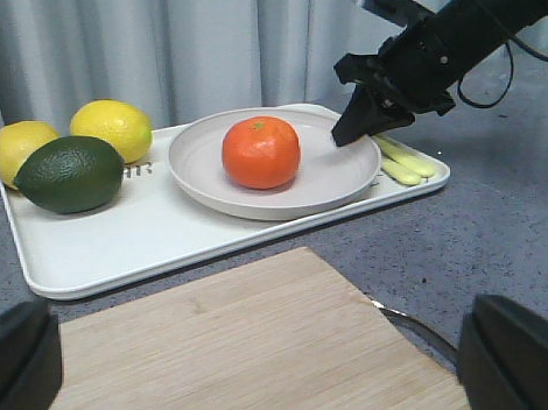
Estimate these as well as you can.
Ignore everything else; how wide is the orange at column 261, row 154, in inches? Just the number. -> 2.7
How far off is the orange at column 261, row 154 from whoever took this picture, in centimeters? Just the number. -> 48.0
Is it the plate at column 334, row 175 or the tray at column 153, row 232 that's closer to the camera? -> tray
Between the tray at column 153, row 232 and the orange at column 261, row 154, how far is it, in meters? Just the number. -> 0.110
